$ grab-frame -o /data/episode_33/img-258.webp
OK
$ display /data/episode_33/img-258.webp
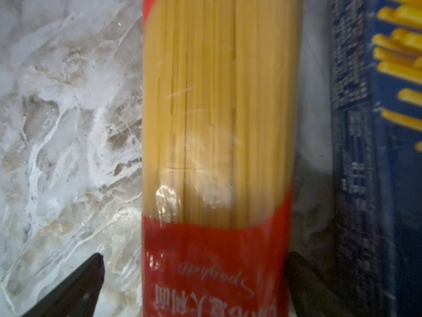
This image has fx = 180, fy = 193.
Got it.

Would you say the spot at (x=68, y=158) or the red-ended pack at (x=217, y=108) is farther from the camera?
The spot at (x=68, y=158).
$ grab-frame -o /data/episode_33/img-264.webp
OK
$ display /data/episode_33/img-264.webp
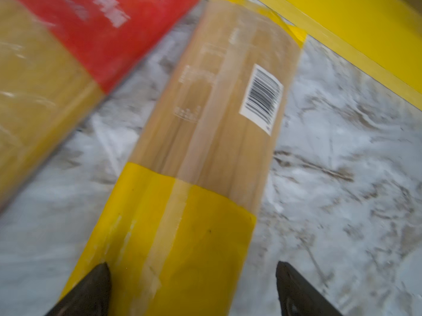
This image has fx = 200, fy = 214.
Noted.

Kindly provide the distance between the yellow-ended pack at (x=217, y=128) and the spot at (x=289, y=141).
8.0 centimetres.
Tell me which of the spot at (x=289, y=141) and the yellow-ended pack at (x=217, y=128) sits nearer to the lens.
The yellow-ended pack at (x=217, y=128).
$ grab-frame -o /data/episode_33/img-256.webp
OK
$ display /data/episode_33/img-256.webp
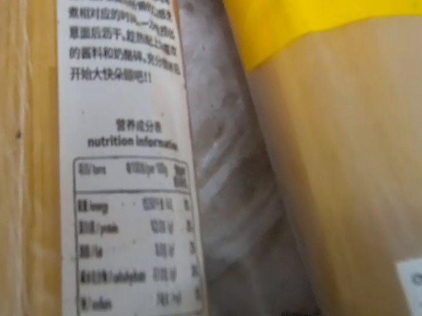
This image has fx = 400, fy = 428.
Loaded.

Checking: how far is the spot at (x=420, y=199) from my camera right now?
10.4 centimetres.
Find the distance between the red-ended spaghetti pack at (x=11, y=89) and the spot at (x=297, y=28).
7.2 centimetres.
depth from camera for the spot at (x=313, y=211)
10.5 centimetres.
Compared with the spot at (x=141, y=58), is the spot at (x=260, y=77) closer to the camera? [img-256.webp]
No.
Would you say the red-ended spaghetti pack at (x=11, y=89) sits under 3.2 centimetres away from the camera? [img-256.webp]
No.
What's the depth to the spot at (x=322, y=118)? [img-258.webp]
10.9 centimetres.
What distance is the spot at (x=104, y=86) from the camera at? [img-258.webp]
12.1 centimetres.
